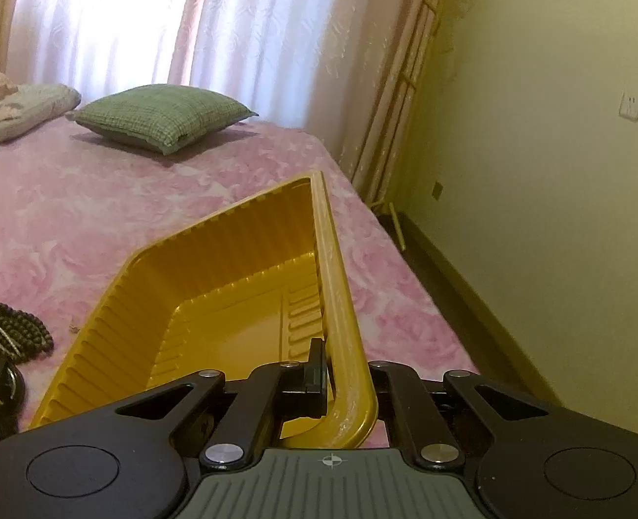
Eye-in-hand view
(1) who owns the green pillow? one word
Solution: Unknown
(2) Along the viewing direction, how far away is the point at (x=396, y=167) in m? Round it. Answer in a sentence.
Solution: I'd say 2.0 m.
(3) Depth estimate for the yellow wall @ (x=578, y=165), please. (in m) Round it. Answer in a sentence.
Solution: I'd estimate 1.0 m.
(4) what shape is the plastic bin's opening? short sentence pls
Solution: It's roughly rectangular with rounded corners.
(5) which one closer to camera, the point at (x=330, y=493) or the point at (x=387, y=383)? Tell me briefly.
Solution: Should be the point at (x=330, y=493).
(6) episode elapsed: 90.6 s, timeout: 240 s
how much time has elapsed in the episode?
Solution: 90.6 s elapsed
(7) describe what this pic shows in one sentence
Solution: A black gripper is at the edge of a yellow plastic basket on a bed with a pink floral cover, with a green pillow and bright curtained window behind.
